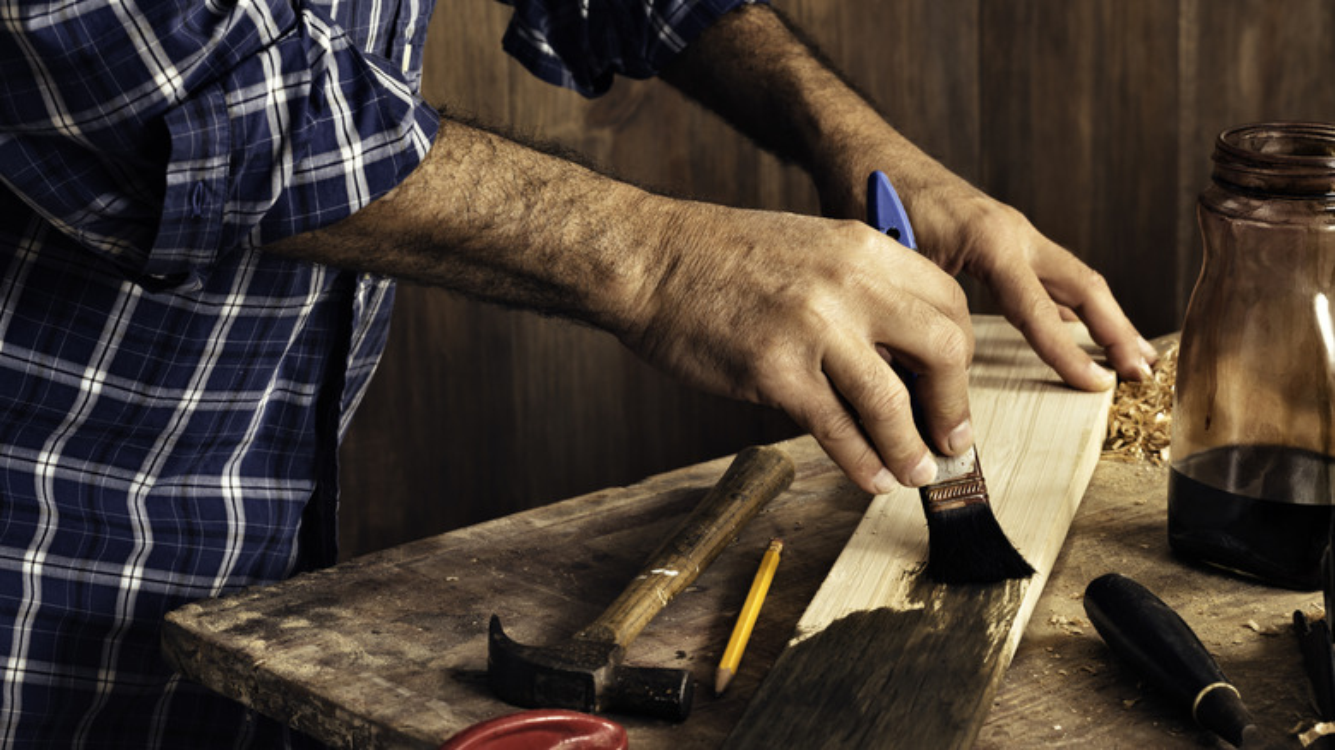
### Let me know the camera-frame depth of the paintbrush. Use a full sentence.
The distance from the camera to the paintbrush is 38.6 inches.

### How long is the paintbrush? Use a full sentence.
The actual length of the paintbrush is close to 8.0 inches.

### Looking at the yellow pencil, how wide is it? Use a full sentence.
Edge to edge, the yellow pencil spans 0.3 inches.

